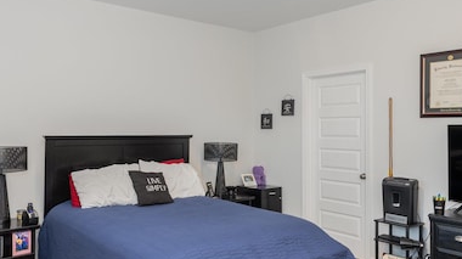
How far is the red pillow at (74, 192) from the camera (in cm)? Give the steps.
Endpoints: (70, 172), (79, 207)
Real span ~ 31.5 cm
Span in the image = sqrt((79 - 70)**2 + (207 - 172)**2) = 36 px
Focal length ~ 440 px
Depth = focal length * real span / span in the image = 440 * 31.5 / 36 = 385.0 cm
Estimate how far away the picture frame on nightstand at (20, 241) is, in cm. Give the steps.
Endpoints: (21, 230), (21, 256)
Real span ~ 20.1 cm
Span in the image = 256 - 230 = 26 px
Depth = focal length * real span / span in the image = 440 * 20.1 / 26 = 340.2 cm
